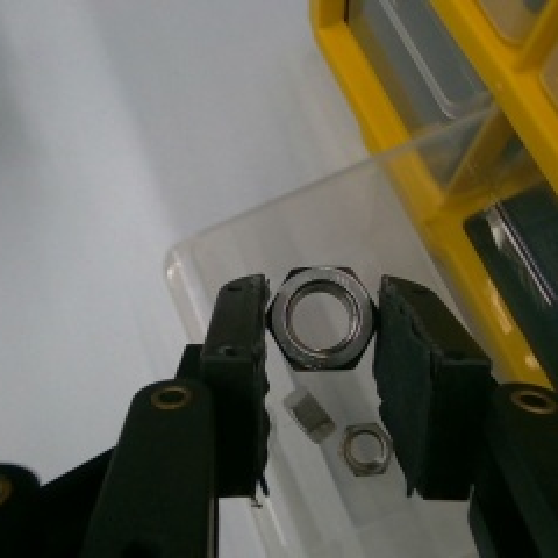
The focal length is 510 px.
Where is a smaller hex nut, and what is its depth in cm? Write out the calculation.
Location: (366, 468)
Endpoints: (366, 424), (366, 475)
Size in pixels = 475 - 424 = 51 px
Real size ≈ 2.3 cm
Distance from the camera = focal length · real size / size in pixels = 510 · 2.3 / 51 = 23.0 cm
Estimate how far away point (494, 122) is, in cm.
17.3
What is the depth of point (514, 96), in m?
0.152
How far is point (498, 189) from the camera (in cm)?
23.8
